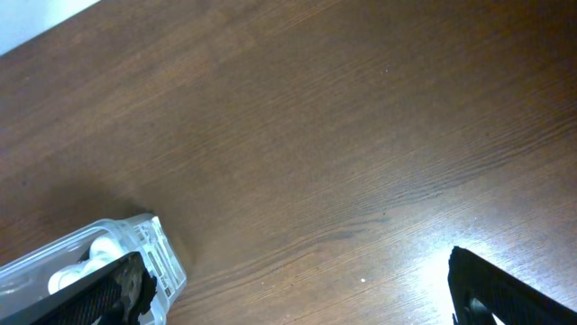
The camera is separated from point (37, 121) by forty centimetres.
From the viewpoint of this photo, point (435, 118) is thirty-seven centimetres away.
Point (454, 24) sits thirty-six centimetres from the camera.
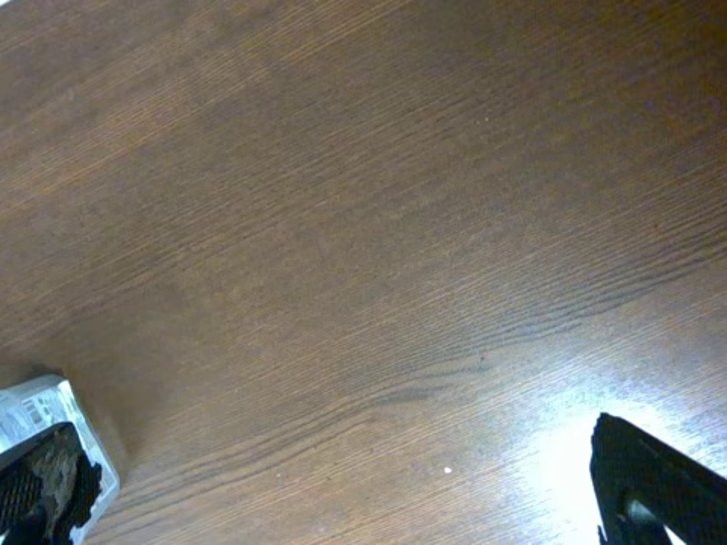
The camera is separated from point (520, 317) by thirty-eight centimetres.
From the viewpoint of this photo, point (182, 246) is thirty-seven centimetres away.
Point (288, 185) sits thirty-seven centimetres from the camera.
